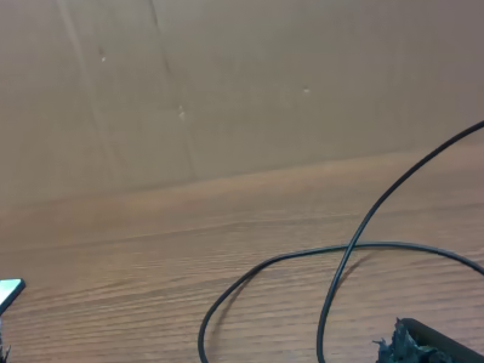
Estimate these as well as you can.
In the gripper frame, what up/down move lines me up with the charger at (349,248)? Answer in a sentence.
The TCP, moving up or down in the gripper frame to center on the charger at (349,248), needs to go 0.137 metres down.
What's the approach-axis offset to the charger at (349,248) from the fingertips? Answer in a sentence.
The axial distance from the jaws to the charger at (349,248) is 0.255 metres.
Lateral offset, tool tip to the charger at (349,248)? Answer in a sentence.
Taken left-right from the claw, the charger at (349,248) is located 0.143 metres to the right.
